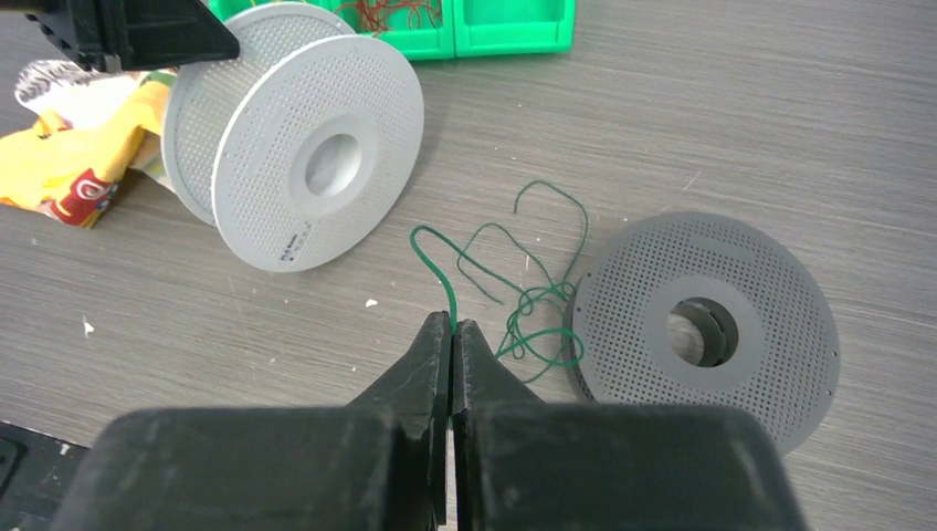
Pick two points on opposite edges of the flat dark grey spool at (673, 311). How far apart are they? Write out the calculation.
Physical size ≈ 20.2 cm
Edge pixels: (578, 284), (840, 360)
Size in pixels = √((840 − 578)² + (360 − 284)²) = 273 px
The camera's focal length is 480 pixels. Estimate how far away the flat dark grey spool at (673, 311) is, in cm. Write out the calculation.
Distance from the camera = focal length × physical size / size in pixels = 480 × 20.2 / 273 = 35.5 cm
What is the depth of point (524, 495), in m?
0.032
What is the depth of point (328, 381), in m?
0.436
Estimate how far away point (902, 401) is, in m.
0.406
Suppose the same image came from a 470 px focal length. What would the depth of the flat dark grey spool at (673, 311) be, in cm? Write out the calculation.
Distance from the camera = focal length × physical size / size in pixels = 470 × 20.2 / 273 = 34.8 cm
